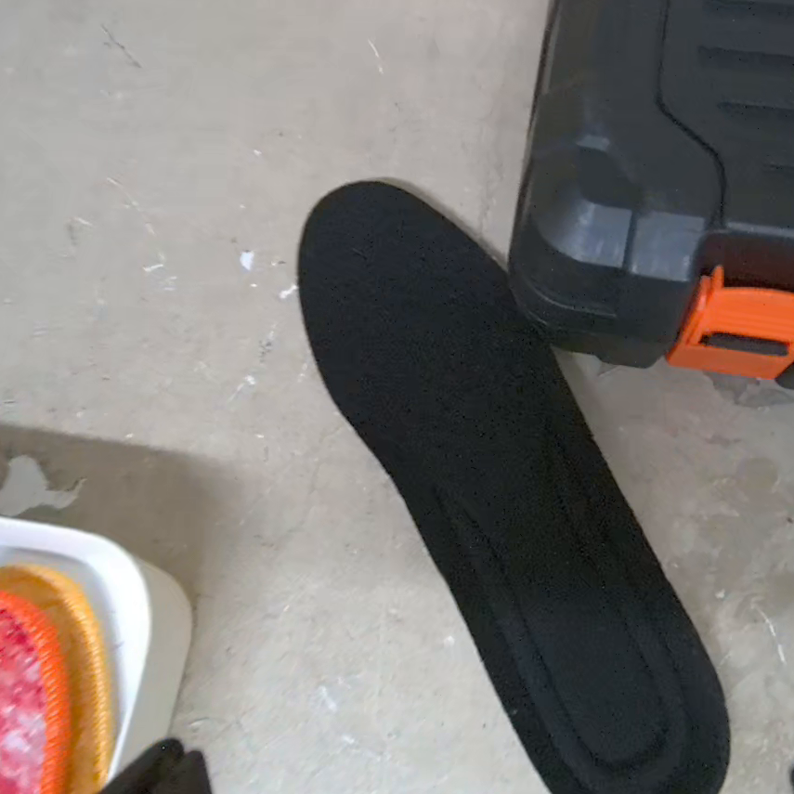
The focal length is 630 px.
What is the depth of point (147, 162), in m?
0.26
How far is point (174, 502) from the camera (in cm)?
22.4
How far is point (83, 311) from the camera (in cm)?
24.4
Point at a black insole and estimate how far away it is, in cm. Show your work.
Position in the image: (441, 376)
Endpoints: (431, 554), (603, 459)
Span in pixels = sqrt((603 - 431)^2 + (554 - 459)^2) = 196 px
Actual span ≈ 6.8 cm
Distance from the camera = focal length * actual span / span in pixels = 630 * 6.8 / 196 = 21.9 cm
